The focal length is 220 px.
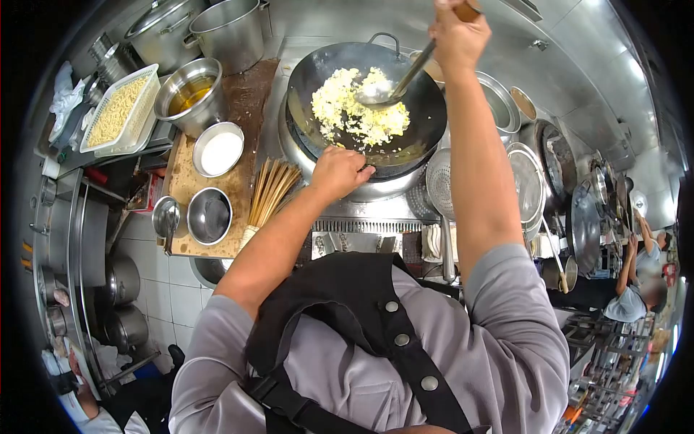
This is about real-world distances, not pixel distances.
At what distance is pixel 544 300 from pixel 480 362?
0.355ft

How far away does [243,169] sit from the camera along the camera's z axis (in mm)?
582

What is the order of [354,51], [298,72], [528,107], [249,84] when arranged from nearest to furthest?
[298,72]
[354,51]
[249,84]
[528,107]

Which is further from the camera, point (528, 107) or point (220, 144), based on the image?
point (528, 107)

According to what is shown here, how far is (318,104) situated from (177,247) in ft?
1.935

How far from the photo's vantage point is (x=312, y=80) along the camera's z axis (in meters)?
0.514

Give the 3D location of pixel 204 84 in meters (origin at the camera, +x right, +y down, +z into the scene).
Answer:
(-0.481, -0.451, 0.484)

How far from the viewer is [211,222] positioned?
503mm

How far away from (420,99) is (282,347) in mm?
699

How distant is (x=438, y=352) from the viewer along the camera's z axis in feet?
0.572

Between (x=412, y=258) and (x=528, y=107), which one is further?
(x=528, y=107)

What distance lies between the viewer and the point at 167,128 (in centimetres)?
47.2

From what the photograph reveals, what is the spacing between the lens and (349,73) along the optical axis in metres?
0.576

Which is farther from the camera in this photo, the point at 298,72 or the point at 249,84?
the point at 249,84

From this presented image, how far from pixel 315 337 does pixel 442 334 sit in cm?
13.2

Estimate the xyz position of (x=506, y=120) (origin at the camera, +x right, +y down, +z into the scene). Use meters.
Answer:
(0.675, -0.463, 0.738)

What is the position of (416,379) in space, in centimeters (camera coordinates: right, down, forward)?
(5.4, 13.2, 15.2)

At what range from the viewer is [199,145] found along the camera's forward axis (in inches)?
19.78

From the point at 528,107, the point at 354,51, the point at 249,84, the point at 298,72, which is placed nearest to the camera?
the point at 298,72

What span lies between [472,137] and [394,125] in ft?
1.287

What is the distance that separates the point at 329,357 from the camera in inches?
7.54

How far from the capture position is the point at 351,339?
0.705ft

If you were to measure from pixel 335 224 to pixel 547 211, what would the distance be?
0.998m
